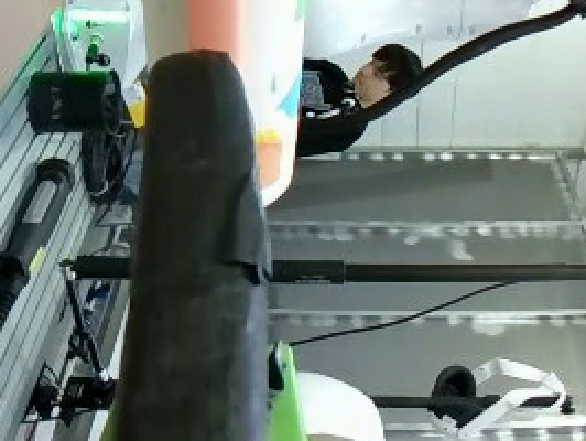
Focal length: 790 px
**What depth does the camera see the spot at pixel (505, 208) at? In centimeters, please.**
About 457.9 cm.

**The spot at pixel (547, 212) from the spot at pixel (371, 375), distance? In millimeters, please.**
Roughly 1618 mm in a straight line.

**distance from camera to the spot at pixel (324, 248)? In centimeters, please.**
433.1 cm or so.

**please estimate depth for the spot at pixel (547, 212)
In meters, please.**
Its depth is about 4.553 m.

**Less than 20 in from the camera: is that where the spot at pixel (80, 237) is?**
Nope.

